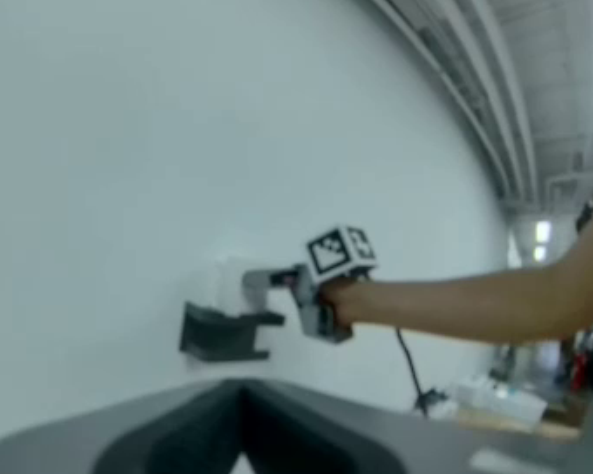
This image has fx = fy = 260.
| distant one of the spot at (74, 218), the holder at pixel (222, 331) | the holder at pixel (222, 331) |
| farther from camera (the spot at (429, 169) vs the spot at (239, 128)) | the spot at (429, 169) |
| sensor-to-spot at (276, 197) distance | 0.592m |
